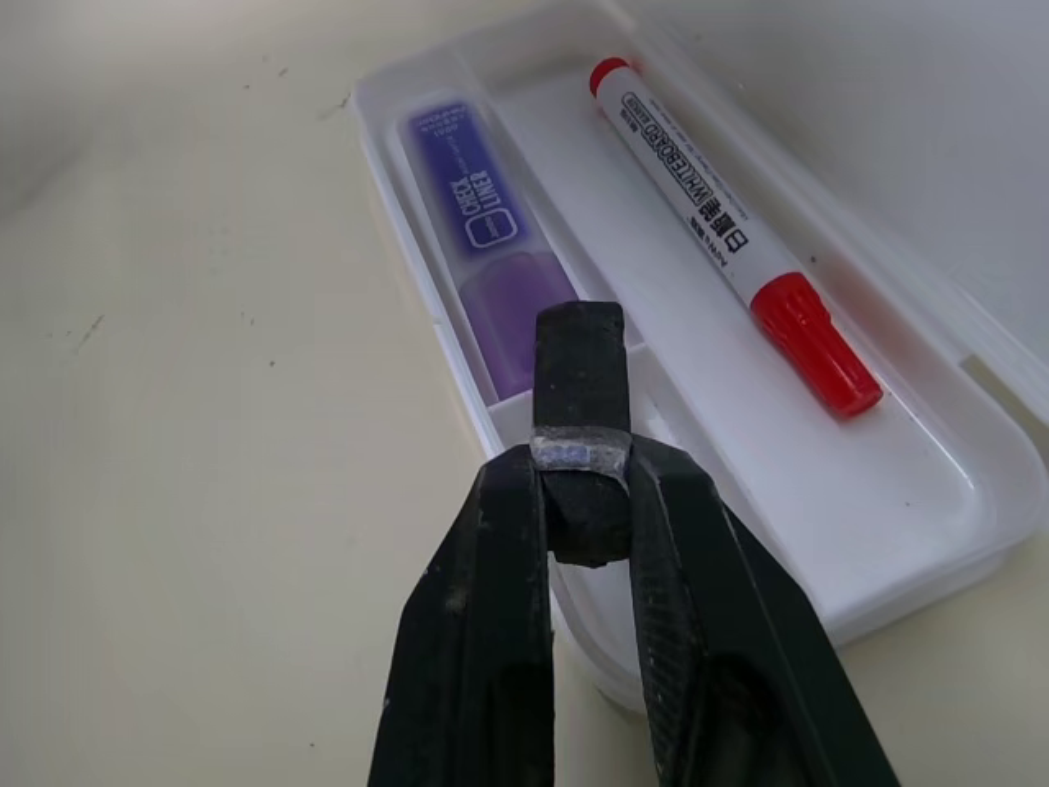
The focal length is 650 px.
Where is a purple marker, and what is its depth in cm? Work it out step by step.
Pixel: (508, 274)
Edges: (447, 261), (538, 227)
Apparent span = √((538 - 447)² + (261 - 227)²) = 97 px
Real span ≈ 2.4 cm
Distance from the camera = focal length · real span / apparent span = 650 · 2.4 / 97 = 16.1 cm
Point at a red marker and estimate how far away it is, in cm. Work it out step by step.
Pixel: (759, 269)
Edges: (709, 255), (757, 218)
Apparent span = √((757 - 709)² + (255 - 218)²) = 61 px
Real span ≈ 1.4 cm
Distance from the camera = focal length · real span / apparent span = 650 · 1.4 / 61 = 14.9 cm
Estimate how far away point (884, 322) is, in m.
0.14
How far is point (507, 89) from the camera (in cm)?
20.9
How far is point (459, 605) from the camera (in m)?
0.07
